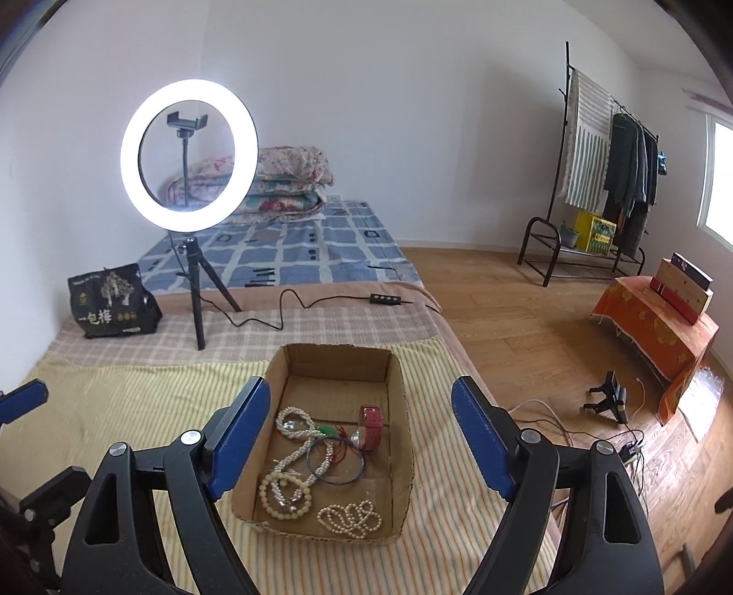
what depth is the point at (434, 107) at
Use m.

1.342 m

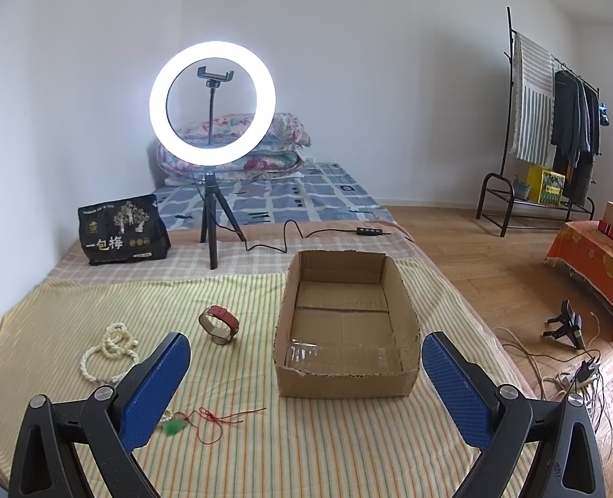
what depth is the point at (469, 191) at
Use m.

1.915 m

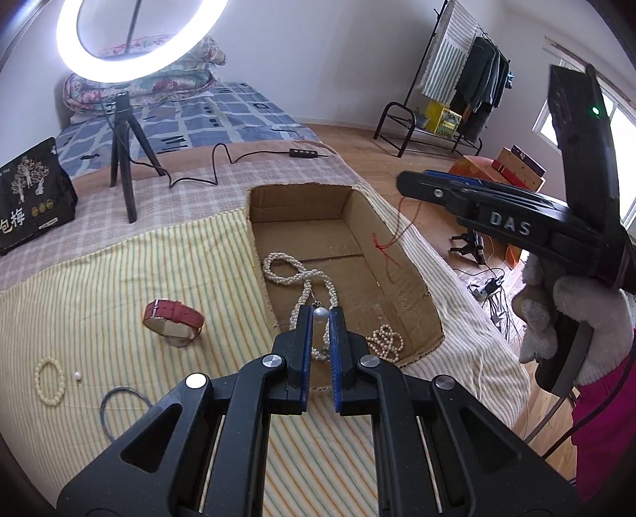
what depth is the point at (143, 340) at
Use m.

0.195 m

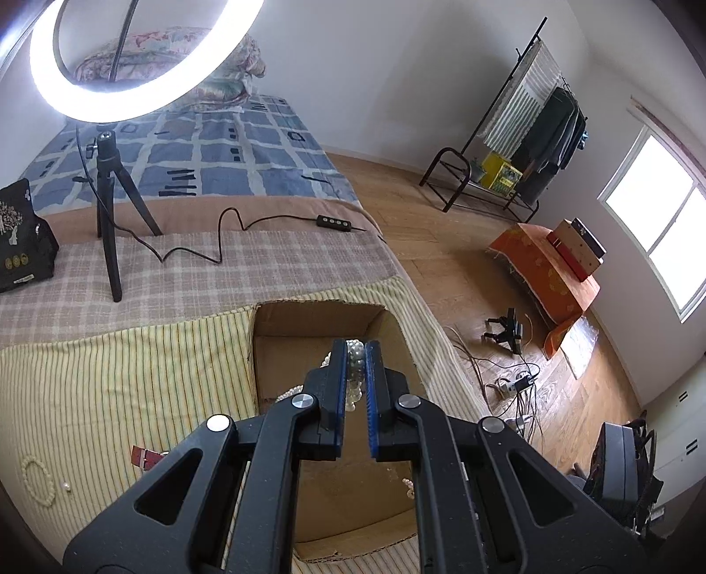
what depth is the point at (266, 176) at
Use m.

0.580 m

